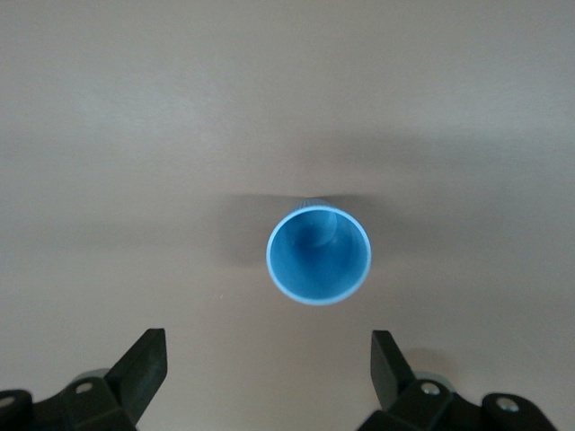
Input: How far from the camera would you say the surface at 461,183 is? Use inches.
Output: 14.7 inches
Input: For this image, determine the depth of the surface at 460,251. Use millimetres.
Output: 392 millimetres
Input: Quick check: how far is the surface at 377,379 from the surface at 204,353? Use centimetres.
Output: 33.3 centimetres
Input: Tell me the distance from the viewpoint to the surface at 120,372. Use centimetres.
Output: 11.6 centimetres
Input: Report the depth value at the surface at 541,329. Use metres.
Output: 0.417 metres
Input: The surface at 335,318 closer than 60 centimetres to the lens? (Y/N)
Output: Y
